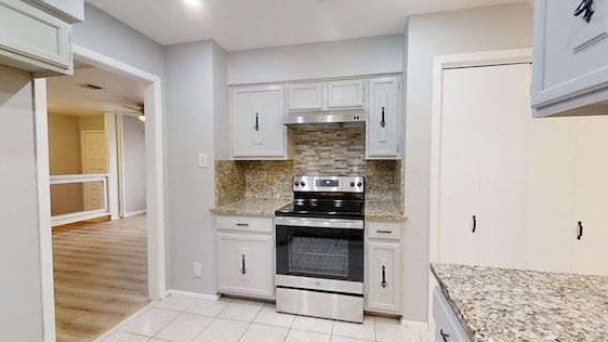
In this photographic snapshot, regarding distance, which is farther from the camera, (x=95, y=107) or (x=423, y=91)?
(x=95, y=107)

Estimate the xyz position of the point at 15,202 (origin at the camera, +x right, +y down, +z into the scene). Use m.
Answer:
(-1.41, 0.16, 1.37)

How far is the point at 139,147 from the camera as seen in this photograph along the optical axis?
6661 millimetres

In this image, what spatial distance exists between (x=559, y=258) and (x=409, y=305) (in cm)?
112

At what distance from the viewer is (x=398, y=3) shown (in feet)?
6.33

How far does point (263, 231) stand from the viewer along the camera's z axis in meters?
2.44

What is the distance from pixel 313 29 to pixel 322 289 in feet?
7.13

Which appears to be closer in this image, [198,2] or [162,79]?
[198,2]

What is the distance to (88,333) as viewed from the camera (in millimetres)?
2101

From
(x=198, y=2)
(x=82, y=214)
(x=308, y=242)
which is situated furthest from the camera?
(x=82, y=214)

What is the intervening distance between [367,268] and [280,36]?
212 centimetres

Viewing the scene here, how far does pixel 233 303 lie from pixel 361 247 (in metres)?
1.32

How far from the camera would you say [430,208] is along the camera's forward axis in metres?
2.10

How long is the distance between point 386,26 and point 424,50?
1.32ft

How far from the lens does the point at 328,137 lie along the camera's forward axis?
9.37 ft

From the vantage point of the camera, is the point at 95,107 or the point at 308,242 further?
the point at 95,107

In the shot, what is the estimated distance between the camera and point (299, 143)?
2.95 m

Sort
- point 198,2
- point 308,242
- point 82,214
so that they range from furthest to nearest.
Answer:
point 82,214, point 308,242, point 198,2

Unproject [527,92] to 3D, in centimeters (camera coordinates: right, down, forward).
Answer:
(160, -56, 195)

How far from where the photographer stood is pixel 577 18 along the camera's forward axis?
0.63m

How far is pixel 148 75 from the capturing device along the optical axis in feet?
8.02

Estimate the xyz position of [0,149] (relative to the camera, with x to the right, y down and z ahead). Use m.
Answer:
(-1.42, -0.10, 1.32)

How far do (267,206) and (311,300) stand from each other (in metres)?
0.92
